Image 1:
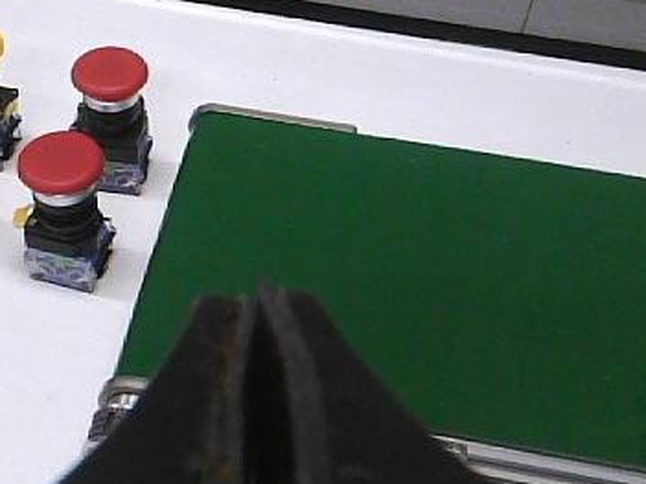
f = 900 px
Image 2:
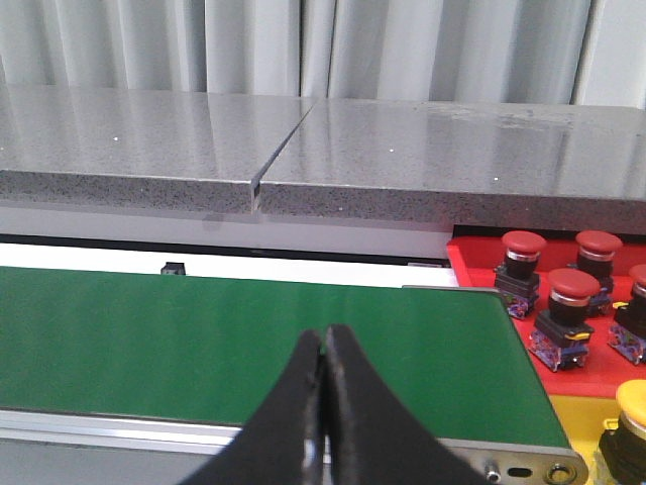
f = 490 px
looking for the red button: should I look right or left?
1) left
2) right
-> 2
